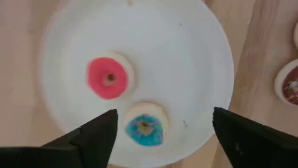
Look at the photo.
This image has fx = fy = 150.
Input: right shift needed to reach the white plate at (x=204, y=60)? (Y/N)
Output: Y
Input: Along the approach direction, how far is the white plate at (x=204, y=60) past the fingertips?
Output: 0.057 meters forward.
